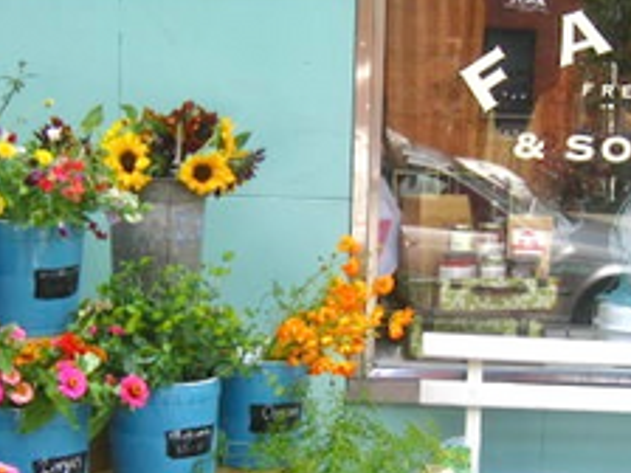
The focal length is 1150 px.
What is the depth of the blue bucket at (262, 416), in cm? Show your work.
Opposite edges: (260, 360), (260, 467)
True span ≈ 26.8 cm
Span in pixels = 467 - 360 = 107 px
Distance from the camera = focal length * true span / span in pixels = 1150 * 26.8 / 107 = 288.0 cm
